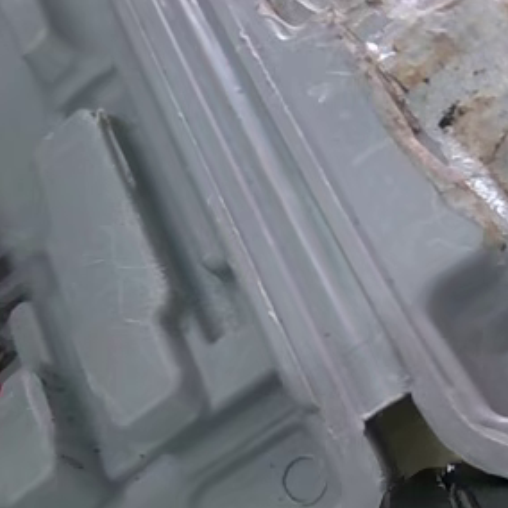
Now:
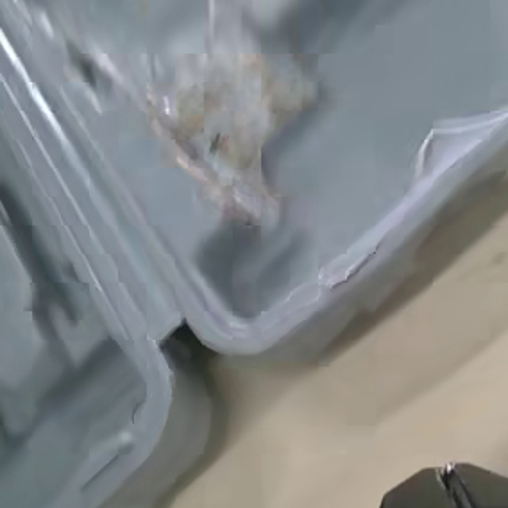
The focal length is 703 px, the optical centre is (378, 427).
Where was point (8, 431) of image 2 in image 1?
[107, 471]
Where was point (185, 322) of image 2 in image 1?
[409, 397]
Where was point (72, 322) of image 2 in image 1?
[209, 337]
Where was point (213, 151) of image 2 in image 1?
[444, 126]
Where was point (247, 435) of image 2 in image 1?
out of view
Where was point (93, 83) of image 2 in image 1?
out of view
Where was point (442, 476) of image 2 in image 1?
on the gripper
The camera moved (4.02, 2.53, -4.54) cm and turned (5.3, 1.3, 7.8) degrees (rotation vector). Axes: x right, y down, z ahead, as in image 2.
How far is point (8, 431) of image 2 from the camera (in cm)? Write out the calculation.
Same point in image 1: (107, 471)
Lens distortion: small
With the camera's turn undone = (107, 471) rotated by (-5.3, -1.3, -7.8) degrees = (98, 576)
Disparity in y = 576 - 431 = 145 px
Pixels from centre = 576 - 427 = 149 px
Depth = (focal length × move down - pixels from centre × move ahead) / disparity = (703 × 2.53 - 149 × (-4.54)) / 145 = (1778.59 - (-676.46)) / 145 = 2455.05 / 145 = 16.9 cm
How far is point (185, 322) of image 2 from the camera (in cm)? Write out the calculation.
Same point in image 1: (409, 397)
Lens distortion: small
With the camera's turn undone = (409, 397) rotated by (-5.3, -1.3, -7.8) degrees = (393, 459)
Disparity in x = 393 - 185 = 208 px
Pixels from centre = 393 - 378 = 15 px
Depth = (focal length × move right - pixels from centre × move ahead) / disparity = (703 × 4.02 - 15 × (-4.54)) / 208 = (2826.06 - (-68.1)) / 208 = 2894.16 / 208 = 13.9 cm
